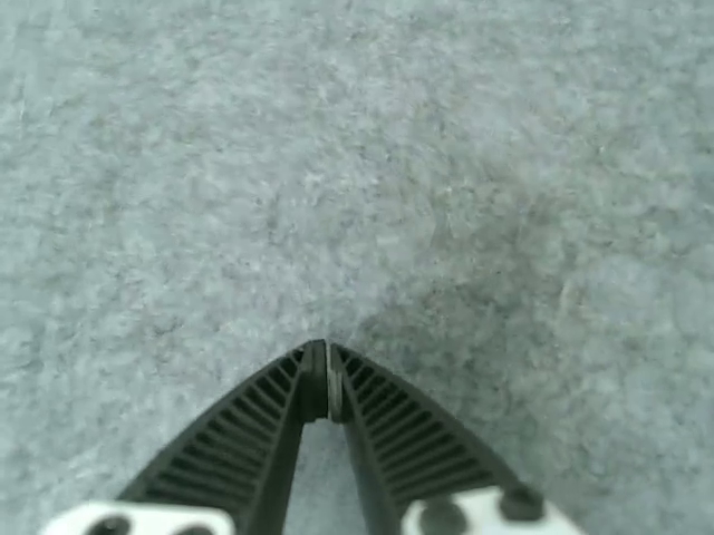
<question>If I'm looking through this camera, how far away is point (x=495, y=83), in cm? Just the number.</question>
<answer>21.3</answer>
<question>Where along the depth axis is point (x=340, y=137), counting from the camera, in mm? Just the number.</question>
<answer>203</answer>
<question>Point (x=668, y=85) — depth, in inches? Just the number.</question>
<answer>8.4</answer>
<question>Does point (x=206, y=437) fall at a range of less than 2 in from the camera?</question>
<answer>No</answer>
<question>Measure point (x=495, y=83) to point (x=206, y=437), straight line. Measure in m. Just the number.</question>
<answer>0.183</answer>
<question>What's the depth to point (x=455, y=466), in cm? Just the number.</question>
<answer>8.6</answer>
